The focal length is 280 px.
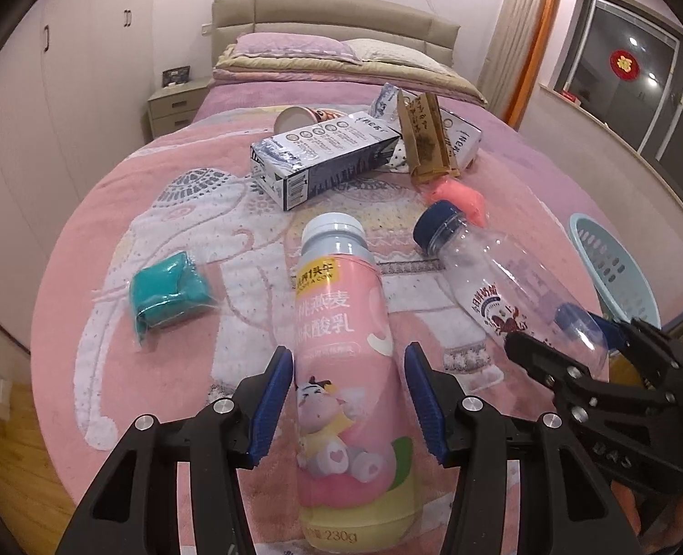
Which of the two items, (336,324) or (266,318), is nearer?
(336,324)

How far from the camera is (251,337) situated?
0.506 feet

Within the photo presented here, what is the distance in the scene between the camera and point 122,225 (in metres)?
0.189

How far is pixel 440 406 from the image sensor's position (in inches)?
3.03

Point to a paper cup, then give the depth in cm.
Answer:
(294,117), 24.4 cm

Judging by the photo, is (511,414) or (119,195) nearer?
(511,414)

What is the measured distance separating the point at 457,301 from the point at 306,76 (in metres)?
1.485

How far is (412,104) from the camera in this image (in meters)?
0.220

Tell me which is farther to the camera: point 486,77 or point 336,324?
point 486,77

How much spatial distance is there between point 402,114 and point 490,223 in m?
0.135

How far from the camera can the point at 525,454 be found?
0.193 ft

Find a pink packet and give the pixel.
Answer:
[459,201]

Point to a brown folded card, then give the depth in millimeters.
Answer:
(425, 136), 226 millimeters

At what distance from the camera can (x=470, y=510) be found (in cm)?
3.9

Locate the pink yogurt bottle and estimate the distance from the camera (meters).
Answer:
(344, 345), 0.110 meters

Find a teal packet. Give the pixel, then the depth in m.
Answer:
[167,295], 0.136 m

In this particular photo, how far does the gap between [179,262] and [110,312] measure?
7.2 cm

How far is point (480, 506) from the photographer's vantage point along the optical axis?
3.9 centimetres

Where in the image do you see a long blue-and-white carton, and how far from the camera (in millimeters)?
[323, 160], 203 millimeters

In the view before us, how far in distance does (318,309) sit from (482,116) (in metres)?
1.742

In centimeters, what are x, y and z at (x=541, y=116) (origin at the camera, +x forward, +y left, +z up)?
(155.3, -160.3, 131.9)

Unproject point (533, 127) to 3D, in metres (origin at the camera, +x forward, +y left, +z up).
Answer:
(1.667, -1.574, 1.260)

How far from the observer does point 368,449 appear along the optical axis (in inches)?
3.34
